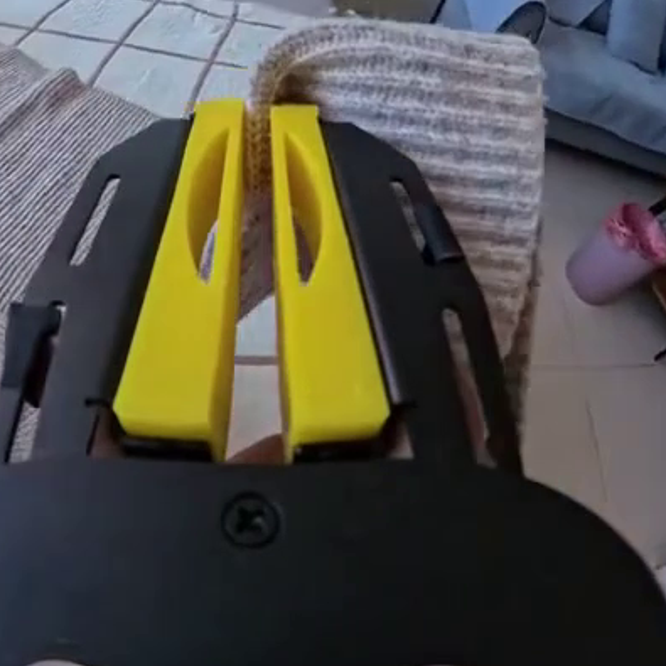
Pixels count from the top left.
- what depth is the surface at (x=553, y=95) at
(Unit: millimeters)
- 1513 millimeters
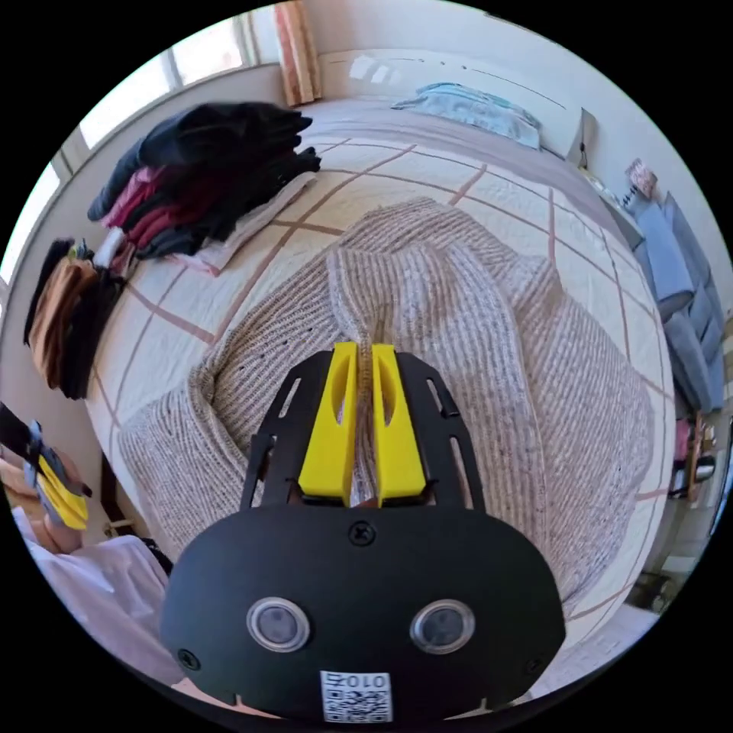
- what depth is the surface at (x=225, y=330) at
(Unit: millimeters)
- 197 millimeters
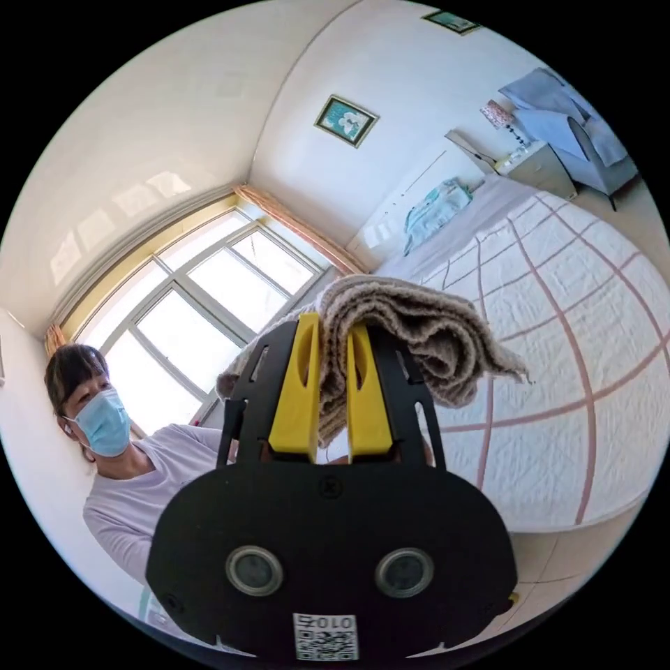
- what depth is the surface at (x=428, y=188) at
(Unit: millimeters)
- 1459 millimeters
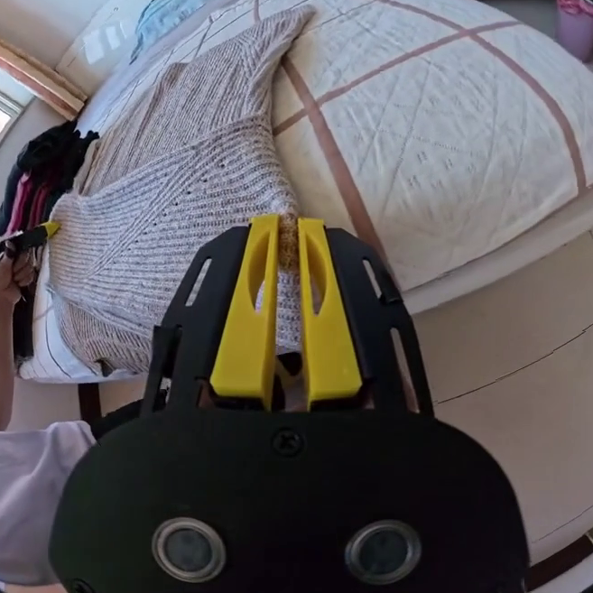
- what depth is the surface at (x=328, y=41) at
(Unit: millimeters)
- 197 millimeters
